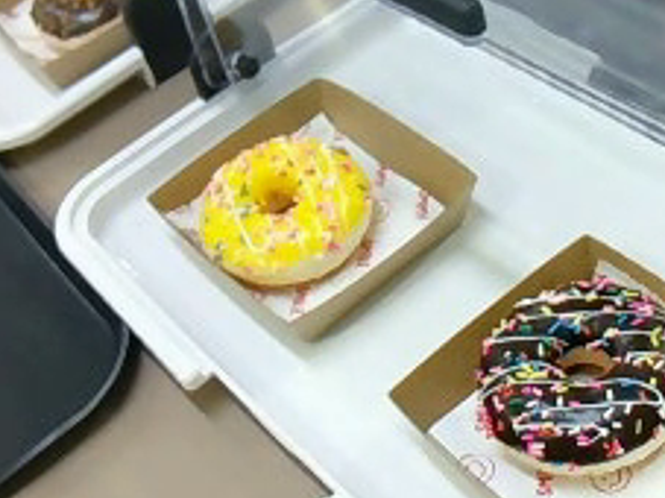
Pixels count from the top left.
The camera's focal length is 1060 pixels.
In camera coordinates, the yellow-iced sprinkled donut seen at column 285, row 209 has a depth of 57 centimeters.
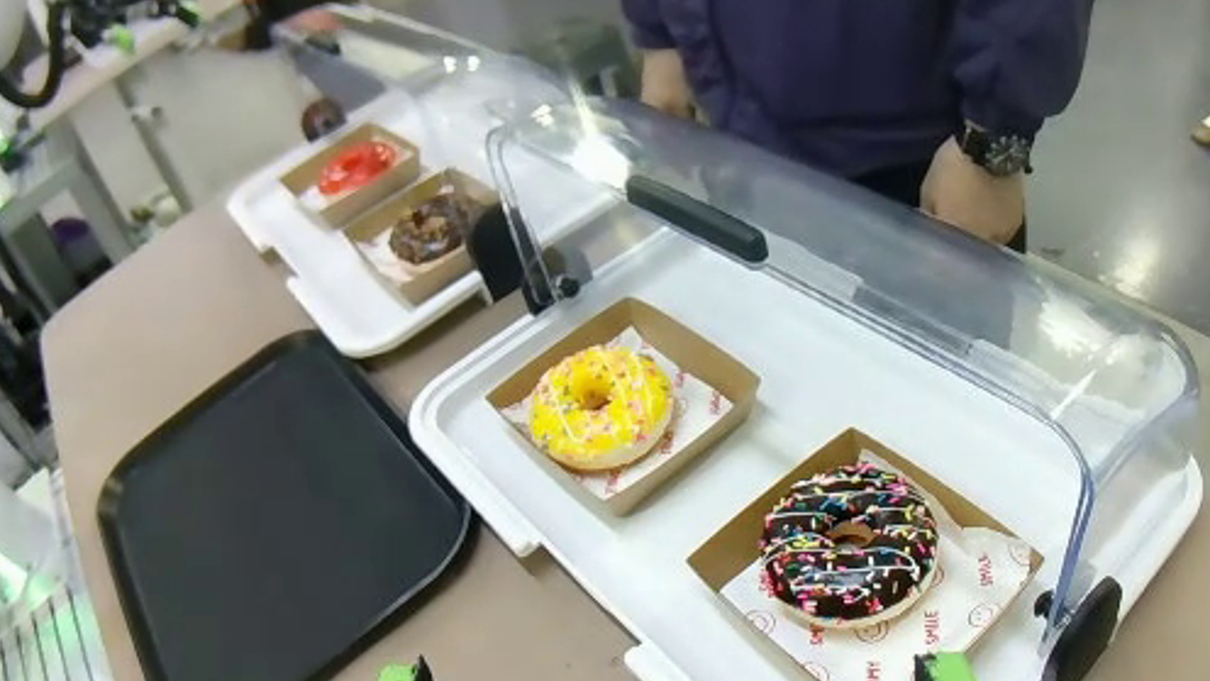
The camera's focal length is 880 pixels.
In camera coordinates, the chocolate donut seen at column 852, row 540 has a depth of 44 centimeters.
